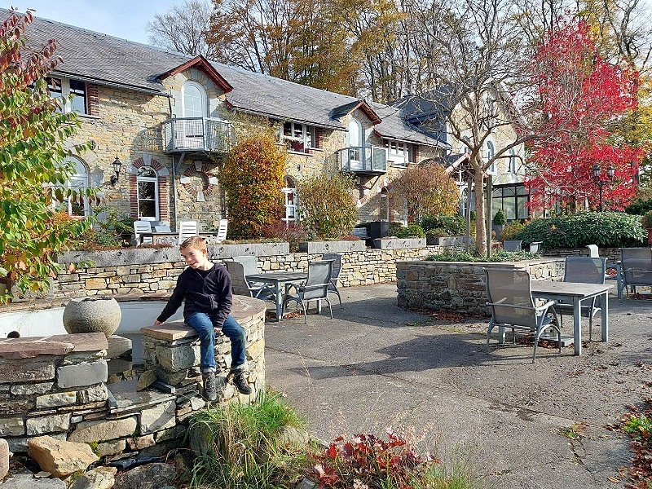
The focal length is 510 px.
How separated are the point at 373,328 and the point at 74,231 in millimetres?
4768

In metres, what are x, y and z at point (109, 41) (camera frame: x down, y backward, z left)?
(-7.58, -18.95, 8.07)

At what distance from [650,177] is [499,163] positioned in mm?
10132

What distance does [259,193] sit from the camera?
575 inches

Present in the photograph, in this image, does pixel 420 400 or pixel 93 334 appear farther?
pixel 420 400

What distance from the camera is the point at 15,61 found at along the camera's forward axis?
17.1 ft

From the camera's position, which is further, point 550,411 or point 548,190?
point 548,190

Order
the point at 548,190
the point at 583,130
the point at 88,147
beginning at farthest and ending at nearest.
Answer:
the point at 548,190 → the point at 583,130 → the point at 88,147

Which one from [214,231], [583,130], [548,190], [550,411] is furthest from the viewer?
[548,190]

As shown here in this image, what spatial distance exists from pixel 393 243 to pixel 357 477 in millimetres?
12240

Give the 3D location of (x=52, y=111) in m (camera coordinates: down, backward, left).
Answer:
(-1.39, -5.30, 2.85)

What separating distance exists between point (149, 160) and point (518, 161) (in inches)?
1077

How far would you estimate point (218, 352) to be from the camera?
3969 mm

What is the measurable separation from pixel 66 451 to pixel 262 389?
5.20 feet

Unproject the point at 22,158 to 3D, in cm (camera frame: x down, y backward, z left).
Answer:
(-73, -429, 256)

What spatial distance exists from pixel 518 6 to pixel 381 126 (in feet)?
55.5

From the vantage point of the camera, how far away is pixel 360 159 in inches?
963

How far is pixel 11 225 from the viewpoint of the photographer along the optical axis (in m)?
4.11

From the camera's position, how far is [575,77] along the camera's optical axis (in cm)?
1195

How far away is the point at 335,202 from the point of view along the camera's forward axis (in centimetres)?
1446

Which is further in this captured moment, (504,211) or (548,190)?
(504,211)

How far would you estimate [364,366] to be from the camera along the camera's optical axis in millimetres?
5812

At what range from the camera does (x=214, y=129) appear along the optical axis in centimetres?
1795
